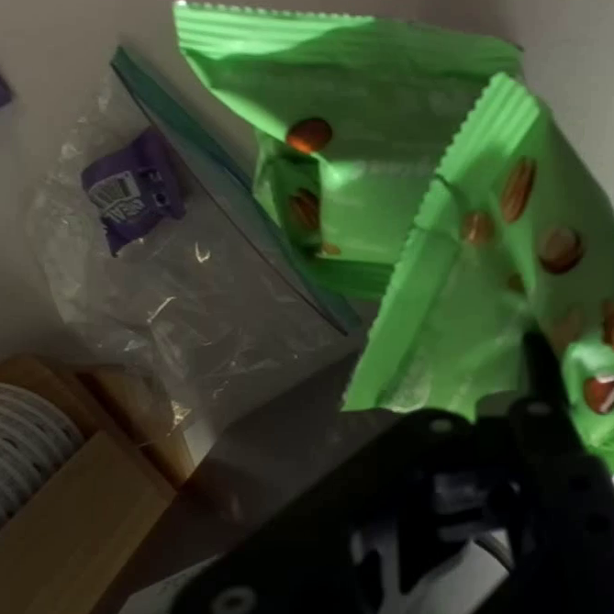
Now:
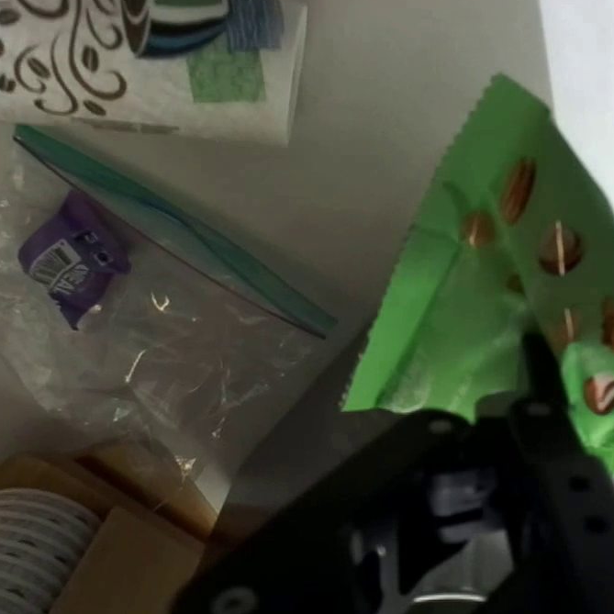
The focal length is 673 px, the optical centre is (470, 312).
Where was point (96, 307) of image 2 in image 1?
[140, 241]
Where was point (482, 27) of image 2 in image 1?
[585, 90]
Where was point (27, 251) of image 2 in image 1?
[92, 172]
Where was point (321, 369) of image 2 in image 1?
[333, 360]
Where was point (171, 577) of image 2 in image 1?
[134, 514]
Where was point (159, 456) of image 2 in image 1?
[157, 398]
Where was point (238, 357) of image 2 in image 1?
[258, 327]
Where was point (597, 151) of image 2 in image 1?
out of view
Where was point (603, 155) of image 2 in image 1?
out of view
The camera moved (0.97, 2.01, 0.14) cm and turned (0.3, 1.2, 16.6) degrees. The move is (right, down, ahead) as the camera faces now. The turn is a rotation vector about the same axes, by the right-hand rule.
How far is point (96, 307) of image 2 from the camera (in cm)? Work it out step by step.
Same point in image 1: (140, 241)
Lens distortion: small
Corrected for the turn = (140, 241) rotated by (-0.3, -1.2, -16.6) degrees = (116, 344)
Shift in y = 344 − 307 = 37 px
Pixels from centre = 344 − 312 = 32 px
Depth = (focal length × move down − pixels from centre × move ahead) ÷ shift = (673 × 2.01 − 32 × 0.14) ÷ 37 = (1352.73 − 4.48) ÷ 37 = 1348.25 ÷ 37 = 36.4 cm
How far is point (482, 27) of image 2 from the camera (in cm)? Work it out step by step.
Same point in image 1: (585, 90)
Lens distortion: small
Corrected for the turn = (585, 90) rotated by (-0.3, -1.2, -16.6) degrees = (503, 73)
Shift in y = 73 − 27 = 46 px
Pixels from centre = 73 − 312 = -239 px
Depth = (focal length × move down − pixels from centre × move ahead) ÷ shift = (673 × 2.01 − (-239) × 0.14) ÷ 46 = (1352.73 − (-33.46)) ÷ 46 = 1386.19 ÷ 46 = 30.1 cm
